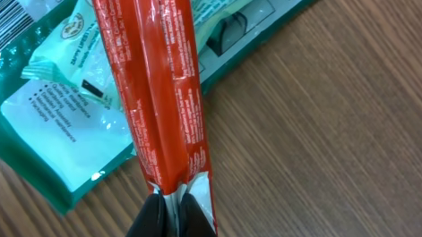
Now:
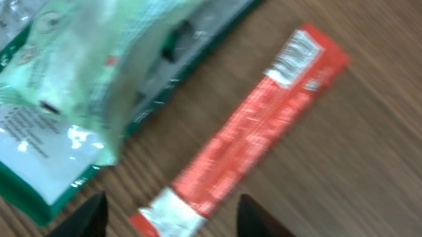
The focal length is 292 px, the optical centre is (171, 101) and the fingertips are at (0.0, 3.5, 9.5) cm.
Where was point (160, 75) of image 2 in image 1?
[205, 67]
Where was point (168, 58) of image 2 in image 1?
[215, 50]
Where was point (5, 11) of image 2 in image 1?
out of view
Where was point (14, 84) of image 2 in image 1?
[54, 59]
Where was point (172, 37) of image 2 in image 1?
[221, 27]
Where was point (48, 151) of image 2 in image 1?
[76, 135]
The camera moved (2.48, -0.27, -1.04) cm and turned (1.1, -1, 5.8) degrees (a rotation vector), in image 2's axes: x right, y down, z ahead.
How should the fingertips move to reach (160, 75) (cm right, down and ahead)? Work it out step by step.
In image 1: (205, 67)
Lens distortion: small
Corrected for the turn = (205, 67) rotated by (-1.1, 1, -5.8) degrees = (207, 69)
Shift in x = 207 - 160 = 47 px
Pixels from centre = 207 - 171 = 36 px
Depth = (focal length · move right - pixels from centre · move ahead) / shift = (292 · 2.48 - 36 · (-1.04)) / 47 = (724.16 - (-37.44)) / 47 = 761.6 / 47 = 16.2 cm
Right of the camera = (x - centre x) · depth / focal length = (160 - 171) · 16.2 / 292 = -0.6 cm
Down from the camera = (y - centre y) · depth / focal length = (75 - 101) · 16.2 / 292 = -1.4 cm
Offset = (right, down, depth) - fingertips = (-0.6, -1.4, 16.2) - (0.0, 3.5, 9.5) = (-0.6, -4.9, 6.7) cm
Would closing now pinch that exact spot? no
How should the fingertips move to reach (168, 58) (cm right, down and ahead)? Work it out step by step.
In image 1: (215, 50)
Lens distortion: small
Corrected for the turn = (215, 50) rotated by (-1.1, 1, -5.8) degrees = (215, 51)
Shift in x = 215 - 168 = 47 px
Pixels from centre = 215 - 171 = 44 px
Depth = (focal length · move right - pixels from centre · move ahead) / shift = (292 · 2.48 - 44 · (-1.04)) / 47 = (724.16 - (-45.76)) / 47 = 769.92 / 47 = 16.4 cm
Right of the camera = (x - centre x) · depth / focal length = (168 - 171) · 16.4 / 292 = -0.2 cm
Down from the camera = (y - centre y) · depth / focal length = (58 - 101) · 16.4 / 292 = -2.4 cm
Offset = (right, down, depth) - fingertips = (-0.2, -2.4, 16.4) - (0.0, 3.5, 9.5) = (-0.2, -5.9, 6.9) cm
Would closing now pinch that exact spot? no
